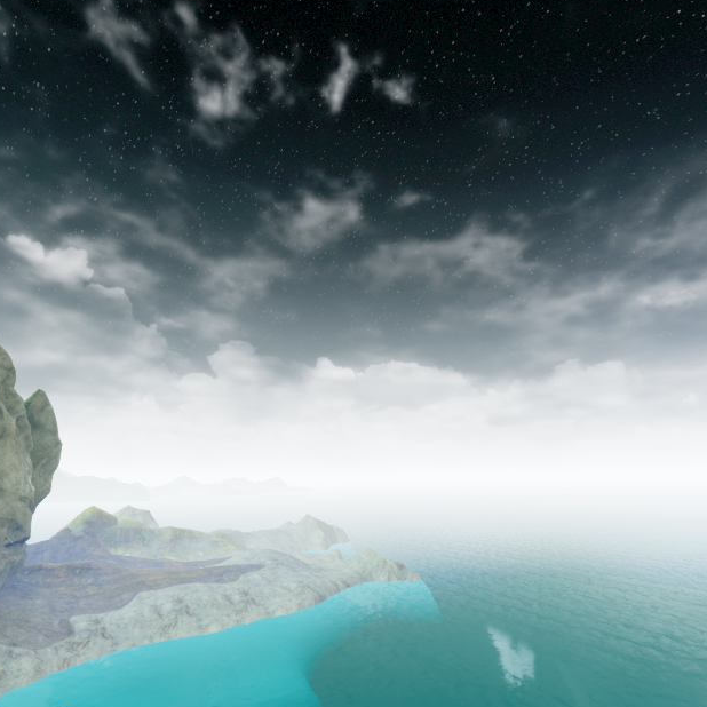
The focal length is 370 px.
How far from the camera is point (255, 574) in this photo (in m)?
50.2

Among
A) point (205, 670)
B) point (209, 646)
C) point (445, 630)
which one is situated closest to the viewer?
point (205, 670)

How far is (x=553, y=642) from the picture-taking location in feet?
193

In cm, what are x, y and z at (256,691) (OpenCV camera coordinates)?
(-809, 2831, 3087)

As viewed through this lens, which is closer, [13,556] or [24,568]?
[13,556]

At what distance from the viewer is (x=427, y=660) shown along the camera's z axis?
4823cm

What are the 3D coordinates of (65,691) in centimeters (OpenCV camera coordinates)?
(-2302, 2708, 2943)

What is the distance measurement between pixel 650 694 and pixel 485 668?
1888 centimetres

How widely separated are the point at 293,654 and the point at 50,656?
21339 mm

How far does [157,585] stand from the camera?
43.4m

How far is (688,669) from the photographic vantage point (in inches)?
1953

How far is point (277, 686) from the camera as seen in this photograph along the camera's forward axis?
31.5 meters

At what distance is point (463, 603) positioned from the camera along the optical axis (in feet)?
251

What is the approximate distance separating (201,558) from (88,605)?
1002 inches

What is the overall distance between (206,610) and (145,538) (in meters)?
31.8

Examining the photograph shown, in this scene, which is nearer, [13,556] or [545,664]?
[13,556]

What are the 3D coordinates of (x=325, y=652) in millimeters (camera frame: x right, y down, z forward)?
(-3304, 35150, 43306)

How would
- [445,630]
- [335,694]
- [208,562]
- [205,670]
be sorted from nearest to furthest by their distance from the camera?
1. [205,670]
2. [335,694]
3. [445,630]
4. [208,562]

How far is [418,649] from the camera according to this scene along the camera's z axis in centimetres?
4994

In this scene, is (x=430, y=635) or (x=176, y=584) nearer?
(x=176, y=584)

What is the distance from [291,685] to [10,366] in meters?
52.0

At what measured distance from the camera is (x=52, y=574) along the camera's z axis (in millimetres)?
44841

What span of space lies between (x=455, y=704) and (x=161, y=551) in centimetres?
4983
